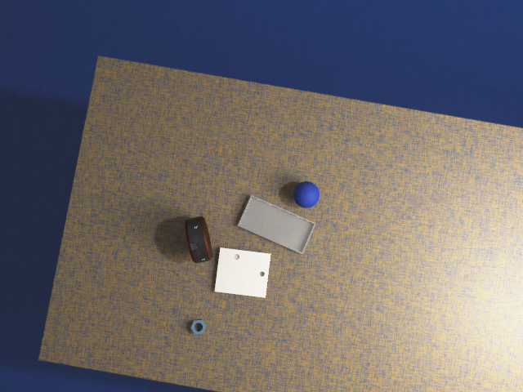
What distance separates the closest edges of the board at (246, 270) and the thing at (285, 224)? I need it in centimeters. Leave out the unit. 2
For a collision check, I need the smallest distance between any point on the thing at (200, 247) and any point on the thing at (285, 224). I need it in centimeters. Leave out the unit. 6
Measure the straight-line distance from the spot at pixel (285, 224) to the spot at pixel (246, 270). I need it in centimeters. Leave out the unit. 12
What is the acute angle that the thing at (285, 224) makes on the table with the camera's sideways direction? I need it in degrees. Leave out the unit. 24
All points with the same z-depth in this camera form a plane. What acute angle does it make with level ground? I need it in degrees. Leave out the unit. 4
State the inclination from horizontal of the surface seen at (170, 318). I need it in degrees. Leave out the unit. 0
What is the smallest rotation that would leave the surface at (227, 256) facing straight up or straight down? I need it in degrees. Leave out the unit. 0
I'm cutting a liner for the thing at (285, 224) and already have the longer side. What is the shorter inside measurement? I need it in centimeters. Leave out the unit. 6
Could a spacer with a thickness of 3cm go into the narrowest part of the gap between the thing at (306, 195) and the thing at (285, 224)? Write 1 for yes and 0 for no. 0
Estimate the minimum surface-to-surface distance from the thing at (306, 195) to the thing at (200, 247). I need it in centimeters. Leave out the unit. 17
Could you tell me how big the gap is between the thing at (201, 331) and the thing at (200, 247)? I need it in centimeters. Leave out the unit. 11
